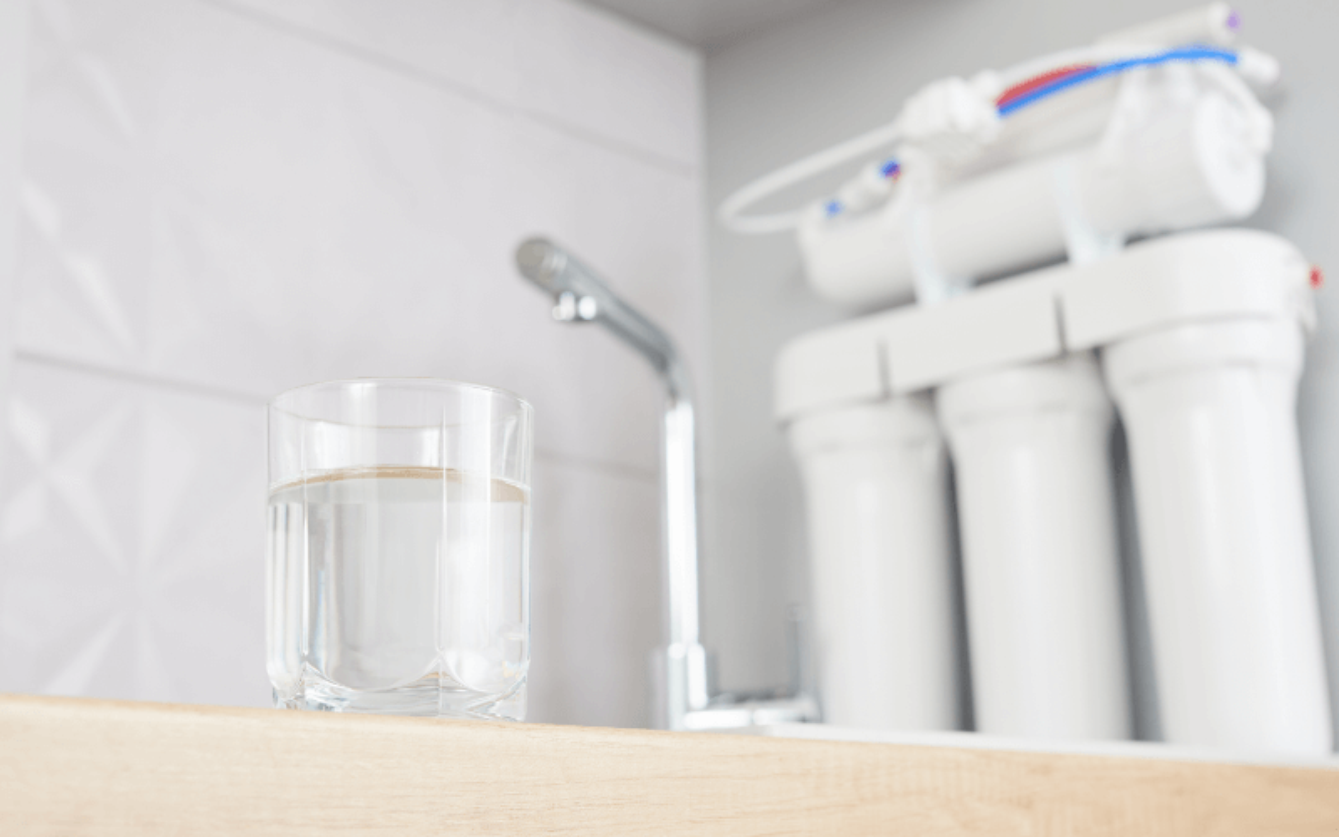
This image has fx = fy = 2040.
- Which is farther out, the clear drinking glass at (x=400, y=549) or the chrome faucet at (x=677, y=506)? Answer in a sentence.
- The chrome faucet is further away.
- Estimate the distance between the camera and the glass rim at (x=404, y=379). Tell me briefly.
- Close to 22.2 inches.
- In terms of depth, which comes first from the camera: point (x=610, y=32) or point (x=1087, y=101)? Answer in a sentence.
- Point (x=1087, y=101) is closer to the camera.
- How far is point (x=1113, y=9) from me, looking through this camera? Tell me briefly.
- Maybe 41.5 inches.
- Check whether the distance from the camera to point (x=829, y=225) is below 20 inches. Return a boolean.
- false
